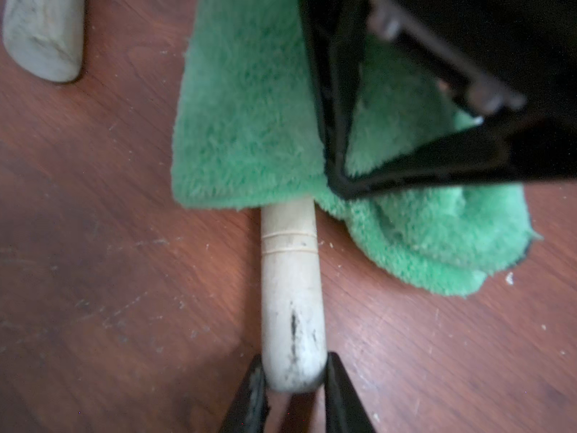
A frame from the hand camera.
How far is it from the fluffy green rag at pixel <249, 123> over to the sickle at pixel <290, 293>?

The distance of the fluffy green rag at pixel <249, 123> from the sickle at pixel <290, 293> is about 2.2in.

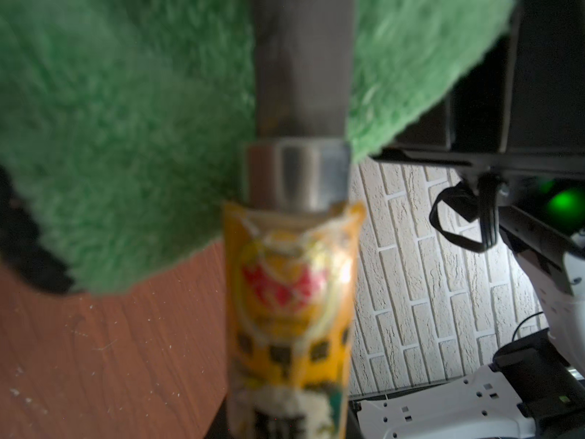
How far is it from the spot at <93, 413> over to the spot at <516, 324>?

The distance of the spot at <93, 413> from the spot at <516, 324> is about 32.4in.

